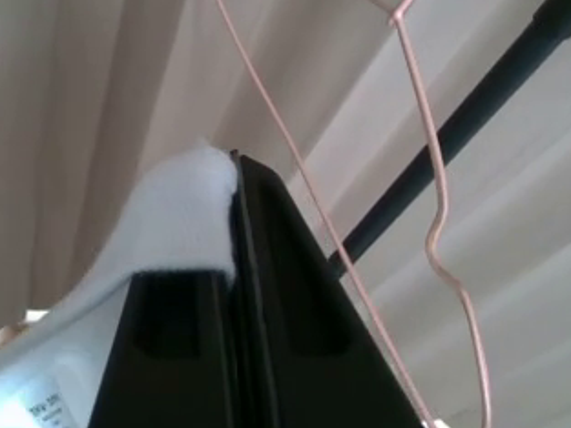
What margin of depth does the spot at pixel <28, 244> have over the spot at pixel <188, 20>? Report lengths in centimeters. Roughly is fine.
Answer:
Depth difference is 39 centimeters.
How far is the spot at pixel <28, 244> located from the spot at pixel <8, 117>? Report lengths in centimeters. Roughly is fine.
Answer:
It comes to 36 centimeters.
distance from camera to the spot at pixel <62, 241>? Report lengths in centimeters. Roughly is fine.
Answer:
I'd estimate 103 centimeters.
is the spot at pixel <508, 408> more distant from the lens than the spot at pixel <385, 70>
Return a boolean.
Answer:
true
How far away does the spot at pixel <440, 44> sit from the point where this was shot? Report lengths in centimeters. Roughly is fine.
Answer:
70 centimeters, roughly.
